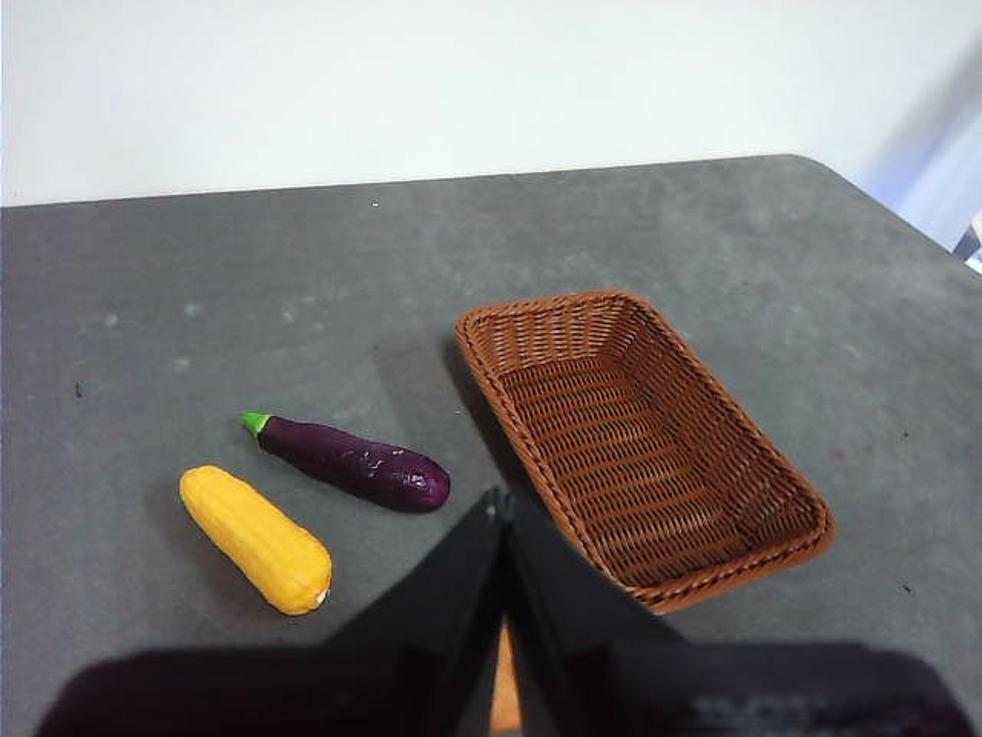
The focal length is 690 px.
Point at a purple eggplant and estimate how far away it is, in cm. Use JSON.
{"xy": [393, 476], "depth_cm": 48.7}
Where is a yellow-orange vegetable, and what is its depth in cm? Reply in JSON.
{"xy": [284, 561], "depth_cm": 42.3}
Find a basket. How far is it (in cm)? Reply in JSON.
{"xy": [655, 475], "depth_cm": 56.7}
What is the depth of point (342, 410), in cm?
57.4
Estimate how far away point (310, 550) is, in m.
0.433
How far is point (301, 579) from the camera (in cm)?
41.8
